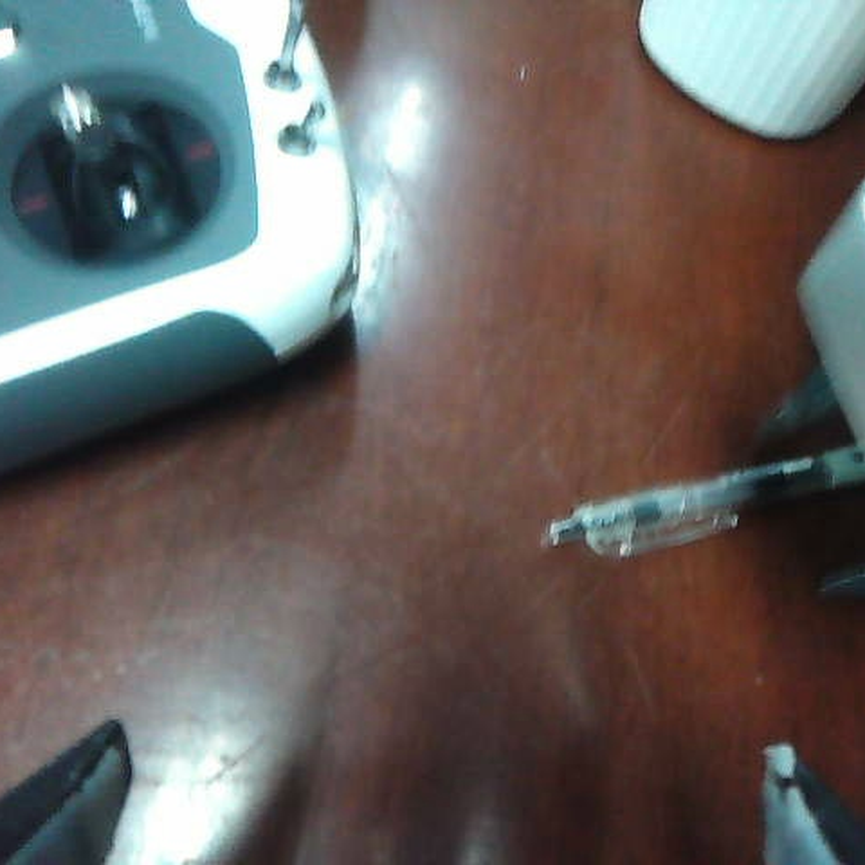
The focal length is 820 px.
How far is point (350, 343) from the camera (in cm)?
24.1
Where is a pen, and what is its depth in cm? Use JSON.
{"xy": [653, 516], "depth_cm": 23.7}
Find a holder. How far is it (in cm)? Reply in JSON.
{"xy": [770, 62], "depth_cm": 27.3}
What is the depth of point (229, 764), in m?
0.192
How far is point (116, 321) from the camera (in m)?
0.177
